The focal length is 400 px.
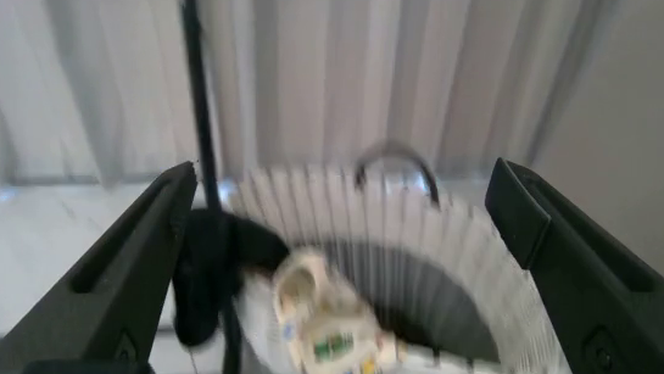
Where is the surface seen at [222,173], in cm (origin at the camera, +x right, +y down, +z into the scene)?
(-40.5, -4.9, 143.5)

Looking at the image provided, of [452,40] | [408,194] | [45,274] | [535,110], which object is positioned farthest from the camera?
[535,110]

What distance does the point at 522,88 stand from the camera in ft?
4.772

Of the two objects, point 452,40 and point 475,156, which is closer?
point 452,40

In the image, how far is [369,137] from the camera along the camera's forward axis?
1481 mm

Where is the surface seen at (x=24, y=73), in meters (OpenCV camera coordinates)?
(-1.022, -0.378, 1.241)

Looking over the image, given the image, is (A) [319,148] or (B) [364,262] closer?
(B) [364,262]

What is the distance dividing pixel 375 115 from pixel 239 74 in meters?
0.497

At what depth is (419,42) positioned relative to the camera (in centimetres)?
130.7

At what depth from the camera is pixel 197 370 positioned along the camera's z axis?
834mm

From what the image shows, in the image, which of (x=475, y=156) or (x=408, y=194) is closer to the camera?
(x=408, y=194)

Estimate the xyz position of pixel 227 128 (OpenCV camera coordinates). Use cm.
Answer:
(-37.6, -20.9, 139.0)

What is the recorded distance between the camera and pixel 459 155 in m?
1.584

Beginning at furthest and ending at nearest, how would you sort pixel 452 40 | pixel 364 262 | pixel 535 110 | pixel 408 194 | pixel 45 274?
pixel 535 110, pixel 452 40, pixel 45 274, pixel 364 262, pixel 408 194

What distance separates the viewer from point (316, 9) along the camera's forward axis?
123.0cm

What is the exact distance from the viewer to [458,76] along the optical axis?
4.532 feet

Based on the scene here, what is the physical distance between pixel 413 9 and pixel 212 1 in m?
0.629

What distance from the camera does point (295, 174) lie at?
0.711 metres

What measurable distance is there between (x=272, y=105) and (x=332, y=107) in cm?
21.6

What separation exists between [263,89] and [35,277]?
33.84 inches

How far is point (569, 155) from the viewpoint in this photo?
1.145 m

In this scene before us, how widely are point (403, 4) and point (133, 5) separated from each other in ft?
2.783

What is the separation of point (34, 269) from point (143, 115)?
60.5 centimetres
